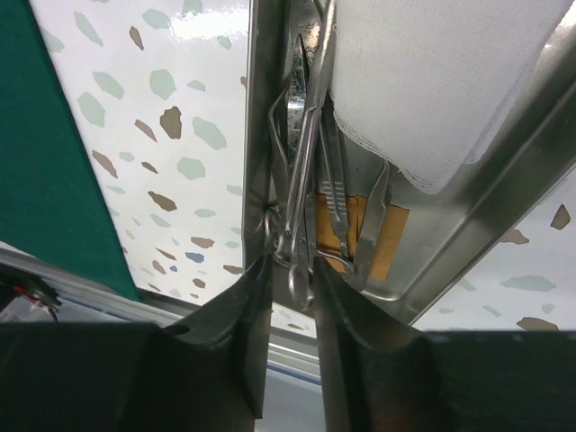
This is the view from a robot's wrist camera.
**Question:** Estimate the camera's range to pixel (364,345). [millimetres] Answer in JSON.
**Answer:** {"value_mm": 51}

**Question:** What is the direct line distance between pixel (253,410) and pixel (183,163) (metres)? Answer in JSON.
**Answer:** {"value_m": 0.131}

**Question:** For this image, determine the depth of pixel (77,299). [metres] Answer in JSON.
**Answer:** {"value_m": 0.487}

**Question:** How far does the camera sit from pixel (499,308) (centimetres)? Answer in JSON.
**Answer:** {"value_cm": 18.1}

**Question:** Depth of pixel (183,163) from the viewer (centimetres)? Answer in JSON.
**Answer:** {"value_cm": 18.7}

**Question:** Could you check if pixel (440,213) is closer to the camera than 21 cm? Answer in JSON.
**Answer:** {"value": true}

